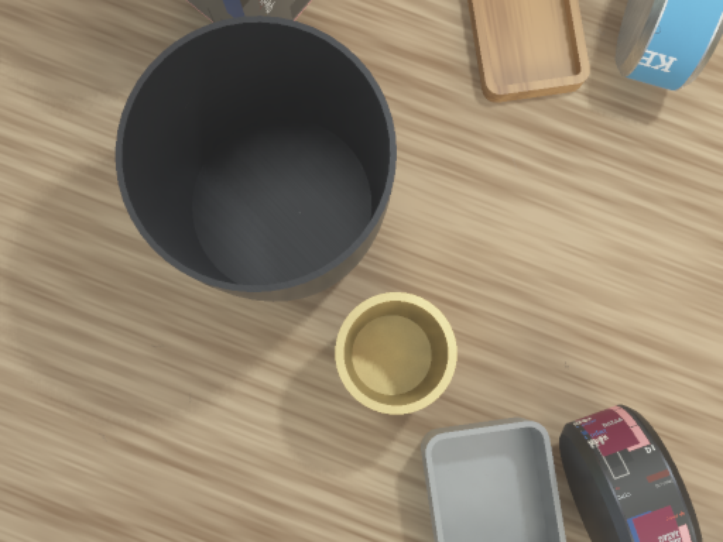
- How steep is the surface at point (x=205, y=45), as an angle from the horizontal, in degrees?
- 90 degrees
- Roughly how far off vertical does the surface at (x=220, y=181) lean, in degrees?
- 90 degrees
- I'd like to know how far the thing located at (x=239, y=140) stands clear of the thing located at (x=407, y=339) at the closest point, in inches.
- 0.6in
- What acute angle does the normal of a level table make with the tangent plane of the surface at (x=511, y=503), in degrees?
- 90 degrees
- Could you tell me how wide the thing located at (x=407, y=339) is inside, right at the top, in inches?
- 1.9in
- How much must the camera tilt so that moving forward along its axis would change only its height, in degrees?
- 6 degrees
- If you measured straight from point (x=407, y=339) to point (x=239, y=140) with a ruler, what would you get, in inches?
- 5.5in
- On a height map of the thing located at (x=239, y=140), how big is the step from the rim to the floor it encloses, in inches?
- 4.9in
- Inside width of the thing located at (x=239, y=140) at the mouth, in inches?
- 4.2in
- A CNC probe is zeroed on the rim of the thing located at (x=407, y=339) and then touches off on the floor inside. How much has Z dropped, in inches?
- 2.4in
